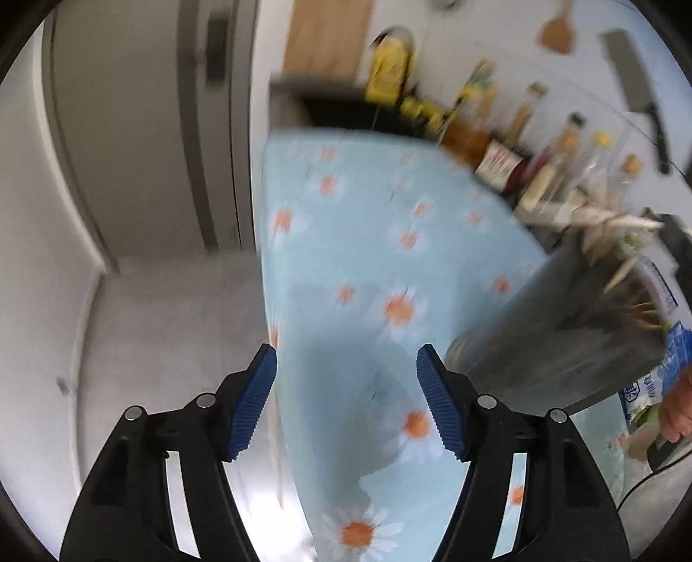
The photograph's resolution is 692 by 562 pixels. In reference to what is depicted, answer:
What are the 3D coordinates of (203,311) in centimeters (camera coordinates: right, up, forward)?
(-66.7, -14.0, 112.4)

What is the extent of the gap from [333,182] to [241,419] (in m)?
0.345

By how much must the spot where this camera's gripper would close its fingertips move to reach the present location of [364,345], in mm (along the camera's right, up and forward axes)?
(16, -19, 88)

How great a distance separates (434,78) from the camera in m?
0.686

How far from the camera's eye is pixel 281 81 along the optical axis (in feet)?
2.295

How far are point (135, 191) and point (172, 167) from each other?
0.760ft

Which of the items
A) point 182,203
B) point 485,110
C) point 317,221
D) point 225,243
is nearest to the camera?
point 317,221

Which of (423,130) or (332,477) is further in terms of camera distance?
(423,130)

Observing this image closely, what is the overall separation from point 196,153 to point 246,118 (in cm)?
24.7

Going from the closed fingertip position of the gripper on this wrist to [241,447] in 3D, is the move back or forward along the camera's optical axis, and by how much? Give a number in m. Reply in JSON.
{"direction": "back", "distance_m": 0.063}

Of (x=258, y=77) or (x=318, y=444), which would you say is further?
(x=258, y=77)

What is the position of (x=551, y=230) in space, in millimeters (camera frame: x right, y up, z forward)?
(384, 95, 381)

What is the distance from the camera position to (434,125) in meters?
0.651

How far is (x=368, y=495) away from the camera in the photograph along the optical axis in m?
0.143

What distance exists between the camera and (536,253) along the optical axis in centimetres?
36.3

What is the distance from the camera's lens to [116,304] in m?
1.020

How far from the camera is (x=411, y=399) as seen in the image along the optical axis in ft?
0.638

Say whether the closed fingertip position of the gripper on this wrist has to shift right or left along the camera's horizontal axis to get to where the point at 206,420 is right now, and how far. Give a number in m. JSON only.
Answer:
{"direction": "left", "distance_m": 0.042}

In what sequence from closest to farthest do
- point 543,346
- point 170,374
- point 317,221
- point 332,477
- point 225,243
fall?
point 543,346, point 332,477, point 317,221, point 170,374, point 225,243

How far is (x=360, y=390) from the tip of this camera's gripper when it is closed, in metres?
0.081

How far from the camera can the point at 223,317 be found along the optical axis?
1129mm

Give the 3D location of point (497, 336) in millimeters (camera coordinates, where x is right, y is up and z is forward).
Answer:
(102, -37, 156)

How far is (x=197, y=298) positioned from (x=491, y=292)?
125.2 cm

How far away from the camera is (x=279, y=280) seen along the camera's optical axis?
0.245 meters

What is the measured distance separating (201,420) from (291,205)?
0.939 ft

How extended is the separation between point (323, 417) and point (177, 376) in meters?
1.058

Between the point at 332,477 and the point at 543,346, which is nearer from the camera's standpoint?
the point at 543,346
